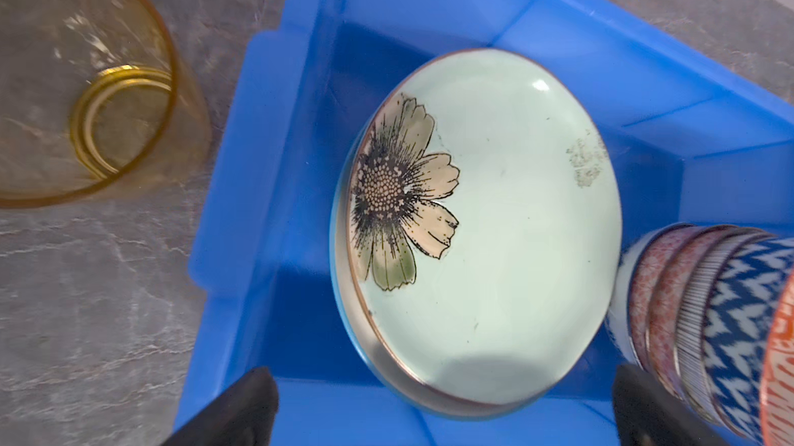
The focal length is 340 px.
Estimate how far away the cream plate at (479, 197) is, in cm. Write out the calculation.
Physical size ≈ 19.6 cm
Opposite edges: (399, 368), (565, 88)
Size in pixels = √((565 − 399)² + (368 − 88)²) = 326 px
Distance = focal length × physical size / size in pixels = 340 × 19.6 / 326 = 20.4 cm
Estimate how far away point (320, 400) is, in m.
0.192
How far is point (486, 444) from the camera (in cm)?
18.2
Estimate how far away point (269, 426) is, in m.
0.095
